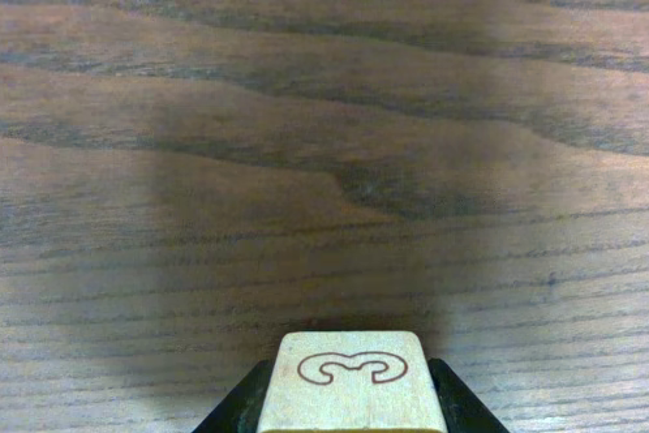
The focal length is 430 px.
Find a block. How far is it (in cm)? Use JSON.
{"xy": [351, 415], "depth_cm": 6.8}
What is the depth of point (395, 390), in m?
0.074
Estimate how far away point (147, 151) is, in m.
0.087
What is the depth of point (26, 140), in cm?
8.4
